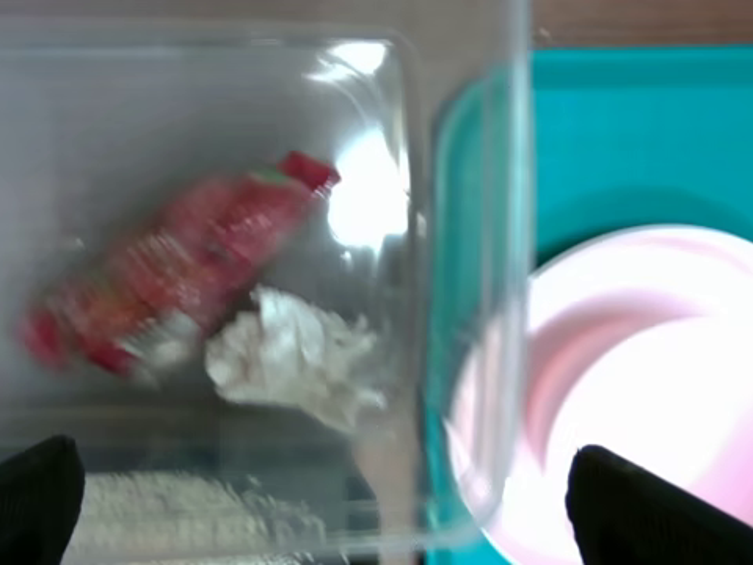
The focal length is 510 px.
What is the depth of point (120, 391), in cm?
24.8
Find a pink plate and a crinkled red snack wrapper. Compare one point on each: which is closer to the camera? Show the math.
Pink plate: at (680, 320), depth ≈ 19.9 cm
Crinkled red snack wrapper: at (129, 314), depth ≈ 22.2 cm
Compare the depths: 19.9 < 22.2
Answer: pink plate
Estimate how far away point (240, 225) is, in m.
0.212
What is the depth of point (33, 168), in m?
0.230
